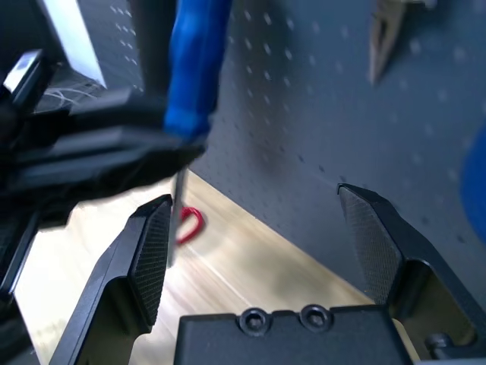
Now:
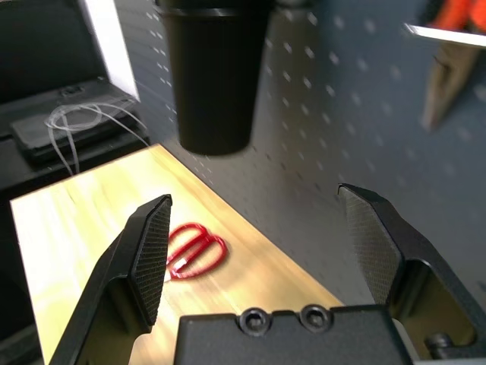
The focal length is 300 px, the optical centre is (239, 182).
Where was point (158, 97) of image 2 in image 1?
[124, 77]
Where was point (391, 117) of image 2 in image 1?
[343, 75]
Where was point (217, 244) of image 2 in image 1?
[193, 216]
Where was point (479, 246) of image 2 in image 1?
[422, 187]
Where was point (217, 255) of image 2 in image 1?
[194, 225]
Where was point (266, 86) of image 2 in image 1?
[230, 55]
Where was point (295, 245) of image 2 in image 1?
[267, 209]
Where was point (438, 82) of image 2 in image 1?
[379, 37]
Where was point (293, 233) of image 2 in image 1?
[264, 198]
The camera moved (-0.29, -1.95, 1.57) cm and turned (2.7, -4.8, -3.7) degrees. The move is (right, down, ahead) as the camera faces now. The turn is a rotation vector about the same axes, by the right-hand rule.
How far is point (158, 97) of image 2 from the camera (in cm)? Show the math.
Same point in image 1: (124, 77)
Lens distortion: small
With the camera's turn undone = (124, 77) rotated by (-2.7, 4.8, 3.7) degrees = (160, 89)
Parallax in y = 89 − 97 = -8 px, too small to triangulate
Estimated depth ≈ 50.5 cm
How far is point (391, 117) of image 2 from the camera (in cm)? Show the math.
Same point in image 1: (343, 75)
Lens distortion: small
With the camera's turn undone = (343, 75) rotated by (-2.7, 4.8, 3.7) degrees = (377, 95)
Parallax in y = 95 − 117 = -22 px
Pixels from centre = 95 − 182 = -87 px
Depth = (focal length × move down − pixels from centre × move ahead) ÷ parallax = (300 × (-1.95) − (-87) × 1.57) ÷ (-22) = (-585 − (-136.59)) ÷ (-22) = -448.41 ÷ (-22) = 20.4 cm
